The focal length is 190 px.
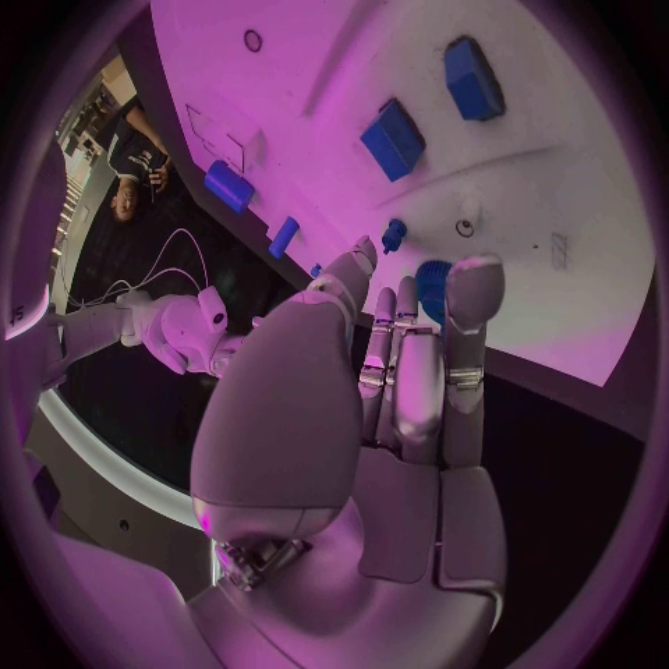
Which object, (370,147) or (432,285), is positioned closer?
(370,147)

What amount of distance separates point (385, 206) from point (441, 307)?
2.83 inches

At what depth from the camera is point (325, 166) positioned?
0.110m

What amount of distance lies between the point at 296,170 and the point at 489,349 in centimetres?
24.0

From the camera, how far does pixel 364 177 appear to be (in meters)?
0.098

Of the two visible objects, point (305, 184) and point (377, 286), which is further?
point (377, 286)

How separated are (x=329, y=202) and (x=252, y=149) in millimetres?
78

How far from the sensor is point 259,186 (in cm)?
18.5

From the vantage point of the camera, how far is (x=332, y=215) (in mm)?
161

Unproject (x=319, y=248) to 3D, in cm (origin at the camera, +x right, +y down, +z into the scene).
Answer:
(-2.0, -8.4, 22.0)

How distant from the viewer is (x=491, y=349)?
0.548ft

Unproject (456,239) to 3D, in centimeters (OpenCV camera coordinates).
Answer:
(7.4, -4.8, 9.8)

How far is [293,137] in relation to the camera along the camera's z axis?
10.4cm

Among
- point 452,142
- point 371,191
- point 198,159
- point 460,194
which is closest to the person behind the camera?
point 452,142

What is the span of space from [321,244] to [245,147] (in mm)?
119

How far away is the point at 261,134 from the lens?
113 millimetres

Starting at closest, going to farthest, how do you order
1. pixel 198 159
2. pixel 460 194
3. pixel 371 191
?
pixel 460 194 → pixel 371 191 → pixel 198 159

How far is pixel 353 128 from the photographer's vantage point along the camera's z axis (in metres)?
0.074

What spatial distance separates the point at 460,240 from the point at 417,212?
0.100 ft

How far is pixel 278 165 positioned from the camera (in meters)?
0.138

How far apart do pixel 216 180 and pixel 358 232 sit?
0.178 meters

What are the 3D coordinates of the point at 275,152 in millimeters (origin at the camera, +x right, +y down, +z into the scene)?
(-51, -123, 125)
